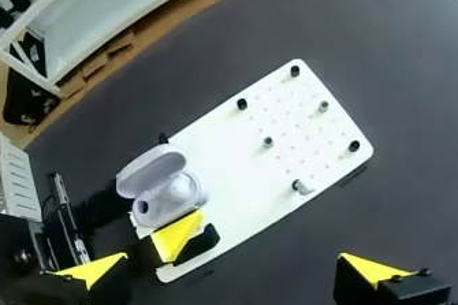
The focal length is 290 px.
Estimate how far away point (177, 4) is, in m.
1.443
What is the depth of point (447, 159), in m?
0.294
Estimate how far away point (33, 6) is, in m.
0.902
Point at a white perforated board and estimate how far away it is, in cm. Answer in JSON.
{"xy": [248, 178], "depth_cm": 33.5}
